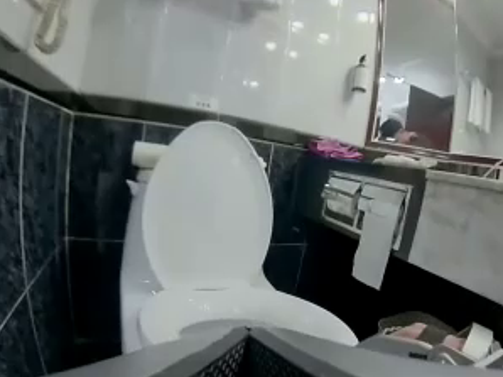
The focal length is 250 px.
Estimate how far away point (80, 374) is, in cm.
6.3
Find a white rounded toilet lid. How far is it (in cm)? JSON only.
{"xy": [206, 218], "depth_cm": 66.4}
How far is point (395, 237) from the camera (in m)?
0.590
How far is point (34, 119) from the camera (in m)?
0.421
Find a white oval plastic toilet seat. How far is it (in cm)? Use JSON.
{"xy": [169, 311], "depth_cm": 52.0}
